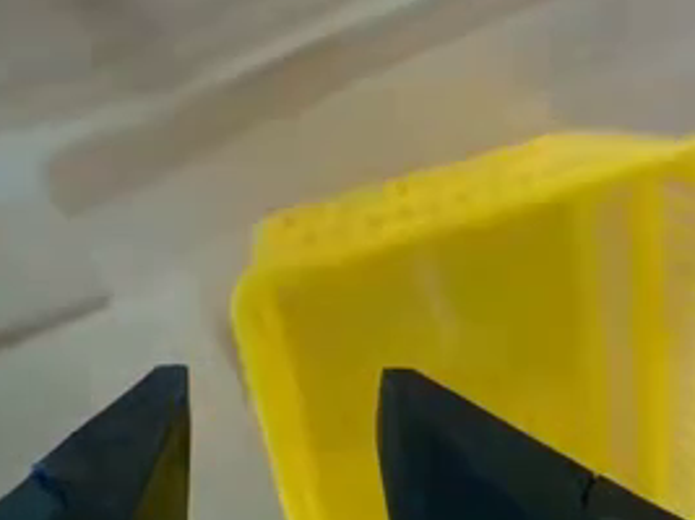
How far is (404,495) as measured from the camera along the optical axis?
0.095 meters

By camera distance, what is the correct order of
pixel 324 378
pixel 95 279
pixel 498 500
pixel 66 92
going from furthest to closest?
pixel 324 378 → pixel 95 279 → pixel 66 92 → pixel 498 500

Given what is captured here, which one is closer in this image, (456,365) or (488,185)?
(488,185)

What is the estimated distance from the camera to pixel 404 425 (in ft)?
0.309

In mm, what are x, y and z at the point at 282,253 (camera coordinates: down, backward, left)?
(-2, -202, 16)

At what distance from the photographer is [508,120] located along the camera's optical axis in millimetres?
231

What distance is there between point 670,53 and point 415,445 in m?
0.180

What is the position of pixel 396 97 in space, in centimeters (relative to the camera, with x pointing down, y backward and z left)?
(-4.2, -22.0, -1.2)

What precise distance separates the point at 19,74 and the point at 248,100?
0.184 ft

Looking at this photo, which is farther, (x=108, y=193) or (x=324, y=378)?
(x=324, y=378)

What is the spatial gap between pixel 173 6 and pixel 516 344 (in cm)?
13.9

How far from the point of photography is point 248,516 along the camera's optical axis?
0.263 metres

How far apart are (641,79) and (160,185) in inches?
5.14

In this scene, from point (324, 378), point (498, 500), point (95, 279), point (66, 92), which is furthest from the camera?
point (324, 378)

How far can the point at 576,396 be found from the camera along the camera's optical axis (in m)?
0.272

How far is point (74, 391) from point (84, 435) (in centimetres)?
16.0

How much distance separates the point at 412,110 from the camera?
223 mm

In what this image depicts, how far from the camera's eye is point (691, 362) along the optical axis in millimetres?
255

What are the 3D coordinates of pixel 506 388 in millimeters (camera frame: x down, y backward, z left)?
(39, -264, -46)

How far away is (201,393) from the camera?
0.241 meters

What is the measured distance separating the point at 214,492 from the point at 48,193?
0.354ft

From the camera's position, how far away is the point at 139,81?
20.0cm
